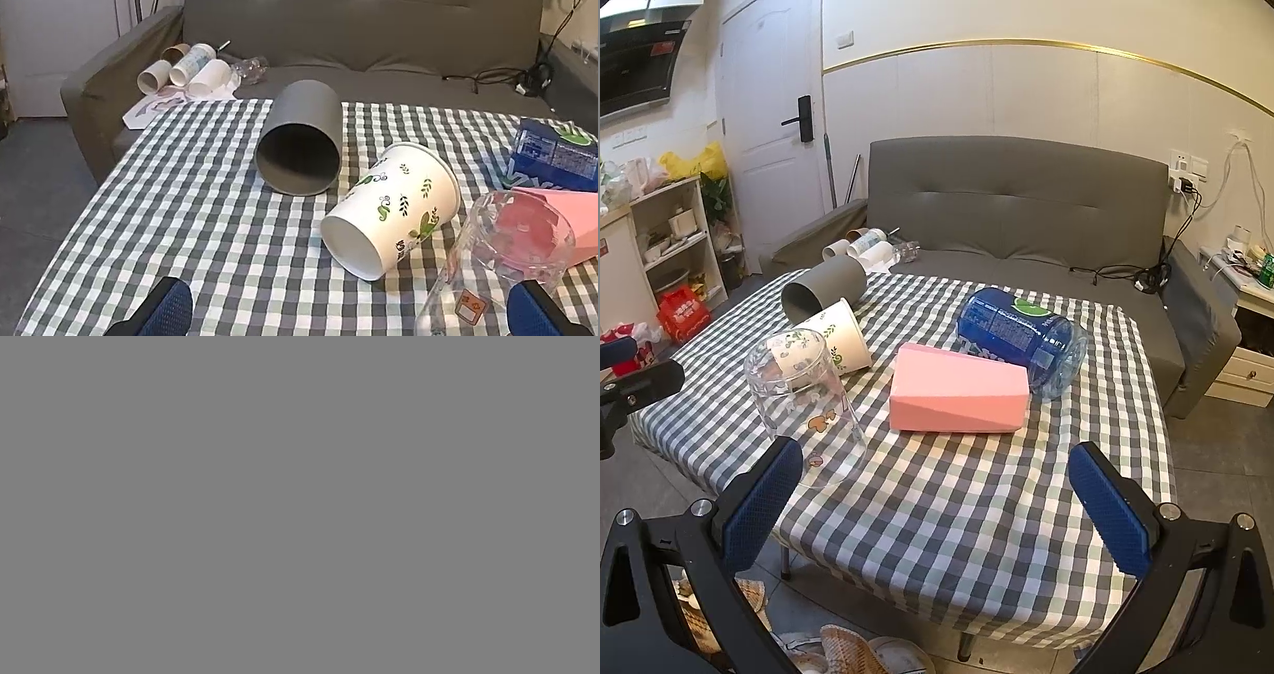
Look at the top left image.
**Question:** Can you estimate how far the white paper cup at (391, 210) is from the smooth grey cylinder at (300, 145)?
a) 25.8 cm b) 41.1 cm c) 16.1 cm d) 65.6 cm
**Answer:** c

**Question:** How much does the smooth grey cylinder at (300, 145) measure along its longest side?
a) 17.4 cm b) 10.9 cm
**Answer:** b

**Question:** between the white paper cup at (391, 210) and the smooth grey cylinder at (300, 145) which is further from camera
a) the white paper cup b) the smooth grey cylinder
**Answer:** b

